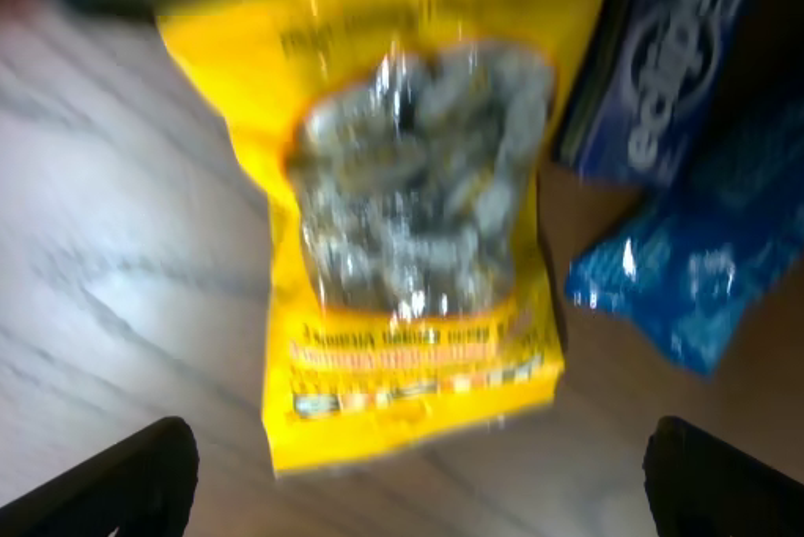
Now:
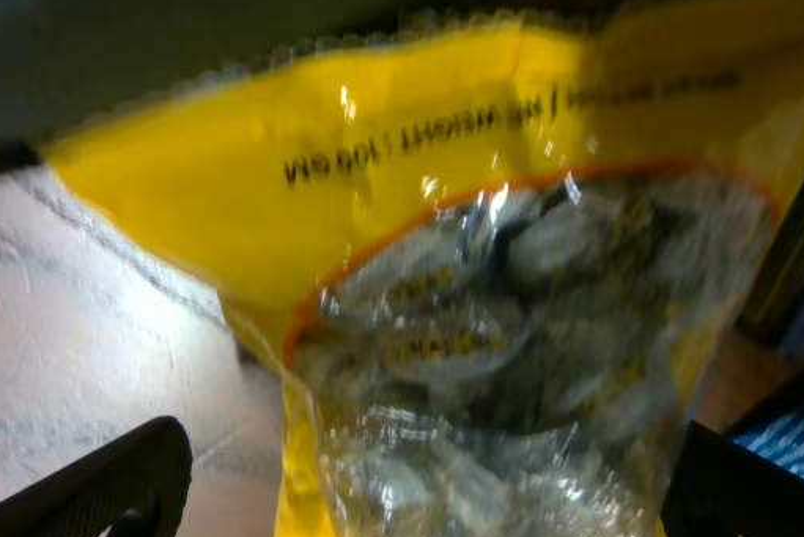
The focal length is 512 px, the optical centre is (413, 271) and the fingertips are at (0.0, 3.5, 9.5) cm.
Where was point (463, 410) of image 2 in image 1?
[391, 207]
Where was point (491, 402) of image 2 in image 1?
[408, 204]
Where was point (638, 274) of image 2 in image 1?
[487, 116]
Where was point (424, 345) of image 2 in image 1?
[363, 161]
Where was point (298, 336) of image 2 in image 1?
[286, 158]
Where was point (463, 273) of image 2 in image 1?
[383, 109]
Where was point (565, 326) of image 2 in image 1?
[449, 152]
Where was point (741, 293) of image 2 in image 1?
[548, 127]
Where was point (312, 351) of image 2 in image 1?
[294, 171]
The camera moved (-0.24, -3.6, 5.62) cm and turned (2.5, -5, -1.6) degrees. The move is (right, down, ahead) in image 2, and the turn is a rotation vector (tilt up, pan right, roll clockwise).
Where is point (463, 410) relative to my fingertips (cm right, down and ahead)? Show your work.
Match in image 1: (391, 207)
Lens distortion: small
Without the rotation = (391, 207) rotated by (-2.5, 5, 1.6) degrees = (437, 230)
Shift in y = 230 - 410 = -180 px
Pixels from centre = 230 - 271 = -41 px
Depth = (focal length * move down - pixels from centre * move ahead) / shift = (512 * (-3.6) - (-41) * 5.62) / (-180) = (-1843.2 - (-230.42)) / (-180) = -1612.78 / (-180) = 9.0 cm
Right of the camera = (x - centre x) * depth / focal length = (463 - 413) * 9.0 / 512 = 0.9 cm
Down from the camera = (y - centre y) * depth / focal length = (410 - 271) * 9.0 / 512 = 2.4 cm
From the fingertips = (right, down, depth) - fingertips = (0.9, 2.4, 9.0) - (0.0, 3.5, 9.5) = (0.9, -1.1, -0.5) cm
Would the fingertips close on that exact spot? maybe
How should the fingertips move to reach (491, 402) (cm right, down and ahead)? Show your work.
Match in image 1: (408, 204)
Lens distortion: small
Without the rotation = (408, 204) rotated by (-2.5, 5, 1.6) degrees = (454, 227)
Shift in y = 227 - 402 = -175 px
Pixels from centre = 227 - 271 = -44 px
Depth = (focal length * move down - pixels from centre * move ahead) / shift = (512 * (-3.6) - (-44) * 5.62) / (-175) = (-1843.2 - (-247.28)) / (-175) = -1595.92 / (-175) = 9.1 cm
Right of the camera = (x - centre x) * depth / focal length = (491 - 413) * 9.1 / 512 = 1.4 cm
Down from the camera = (y - centre y) * depth / focal length = (402 - 271) * 9.1 / 512 = 2.3 cm
From the fingertips = (right, down, depth) - fingertips = (1.4, 2.3, 9.1) - (0.0, 3.5, 9.5) = (1.4, -1.2, -0.4) cm
Would the fingertips close on that exact spot? maybe
